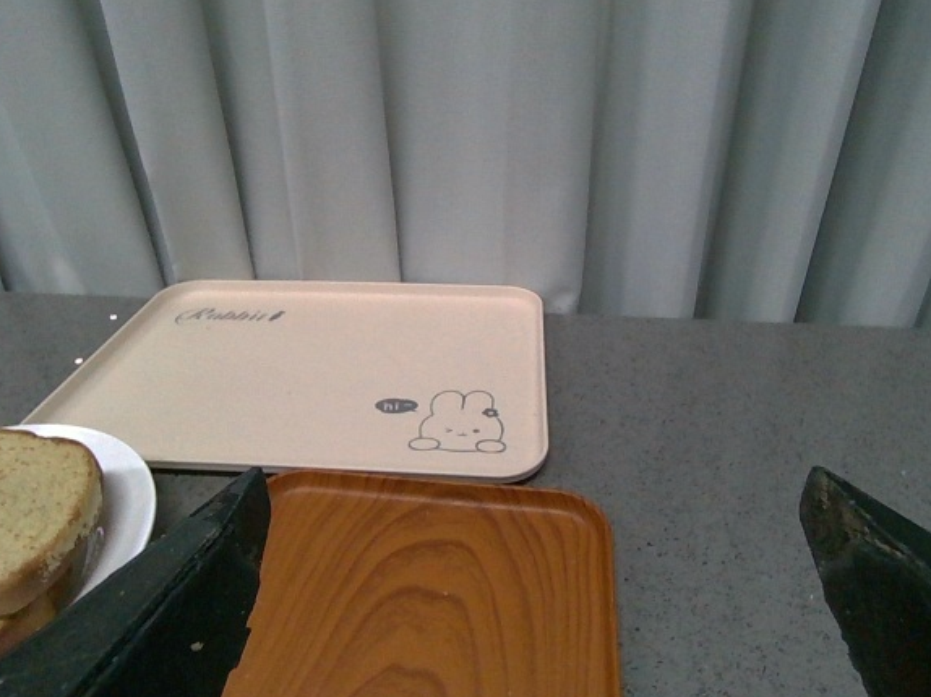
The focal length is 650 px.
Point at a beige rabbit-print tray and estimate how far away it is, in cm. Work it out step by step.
Position in the image: (229, 375)
Opposite edges: (80, 367), (544, 385)
Size in pixels = sqrt((544 - 80)^2 + (385 - 367)^2) = 464 px
Physical size ≈ 38.1 cm
Depth = focal length * physical size / size in pixels = 650 * 38.1 / 464 = 53.4 cm
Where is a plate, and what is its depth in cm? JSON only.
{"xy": [128, 485], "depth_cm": 37.9}
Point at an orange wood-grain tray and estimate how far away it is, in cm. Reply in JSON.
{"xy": [420, 598], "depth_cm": 34.6}
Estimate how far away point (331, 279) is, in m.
0.640
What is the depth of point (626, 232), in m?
0.593
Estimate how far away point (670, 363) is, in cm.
54.7
